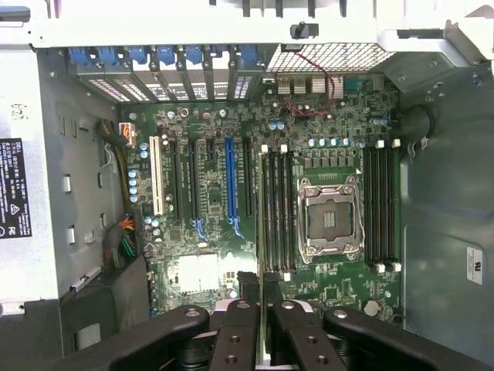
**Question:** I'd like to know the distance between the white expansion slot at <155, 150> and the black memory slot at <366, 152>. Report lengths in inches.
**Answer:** 9.7

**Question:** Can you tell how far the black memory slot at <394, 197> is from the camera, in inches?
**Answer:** 14.7

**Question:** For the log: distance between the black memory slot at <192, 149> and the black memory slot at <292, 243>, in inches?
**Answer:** 6.3

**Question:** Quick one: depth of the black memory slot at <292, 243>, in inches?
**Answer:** 14.4

